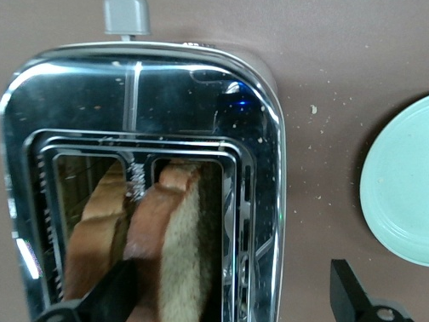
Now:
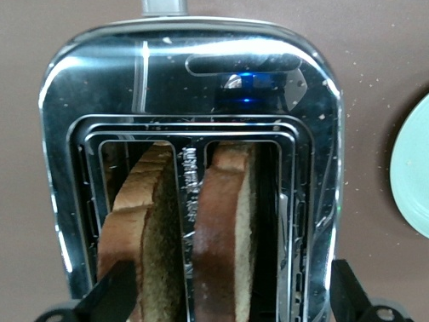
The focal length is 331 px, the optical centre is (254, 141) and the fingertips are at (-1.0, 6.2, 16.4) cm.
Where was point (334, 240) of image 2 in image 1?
[276, 256]
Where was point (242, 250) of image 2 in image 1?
[177, 268]
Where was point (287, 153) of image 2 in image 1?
[229, 173]
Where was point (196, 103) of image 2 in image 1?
[142, 123]
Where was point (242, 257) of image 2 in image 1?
[177, 274]
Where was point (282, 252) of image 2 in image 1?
[226, 267]
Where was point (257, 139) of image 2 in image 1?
[200, 158]
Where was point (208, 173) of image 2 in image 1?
[149, 190]
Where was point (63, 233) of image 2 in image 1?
[21, 238]
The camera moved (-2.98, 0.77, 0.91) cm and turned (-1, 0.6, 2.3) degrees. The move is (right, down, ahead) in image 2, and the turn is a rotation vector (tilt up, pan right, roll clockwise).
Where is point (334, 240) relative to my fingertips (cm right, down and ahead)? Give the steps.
In image 1: (276, 256)
Lens distortion: small
Corrected for the turn = (276, 256) rotated by (1, -0.6, -2.3) degrees = (277, 249)
Disparity in x = 277 - 334 = -57 px
Pixels from centre = 277 - 254 = 23 px
Depth = (focal length · move right - pixels from centre · move ahead) / disparity = (331 · (-2.98) - 23 · 0.91) / (-57) = (-986.38 - 20.93) / (-57) = -1007.31 / (-57) = 17.7 cm
Right of the camera = (x - centre x) · depth / focal length = (334 - 254) · 17.7 / 331 = 4.3 cm
Down from the camera = (y - centre y) · depth / focal length = (240 - 141) · 17.7 / 331 = 5.3 cm
Offset = (right, down, depth) - fingertips = (4.3, 5.3, 17.7) - (-1.0, 6.2, 16.4) = (5.3, -0.9, 1.3) cm
If I closed now, would that point be between the fingertips? no
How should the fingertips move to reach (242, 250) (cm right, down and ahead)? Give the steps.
In image 1: (177, 268)
Lens distortion: small
Corrected for the turn = (177, 268) rotated by (1, -0.6, -2.3) degrees = (179, 265)
Disparity in x = 179 - 242 = -63 px
Pixels from centre = 179 - 254 = -75 px
Depth = (focal length · move right - pixels from centre · move ahead) / disparity = (331 · (-2.98) - (-75) · 0.91) / (-63) = (-986.38 - (-68.25)) / (-63) = -918.13 / (-63) = 14.6 cm
Right of the camera = (x - centre x) · depth / focal length = (242 - 254) · 14.6 / 331 = -0.5 cm
Down from the camera = (y - centre y) · depth / focal length = (250 - 141) · 14.6 / 331 = 4.8 cm
Offset = (right, down, depth) - fingertips = (-0.5, 4.8, 14.6) - (-1.0, 6.2, 16.4) = (0.5, -1.4, -1.8) cm
If I closed now, would that point be between the fingertips? maybe
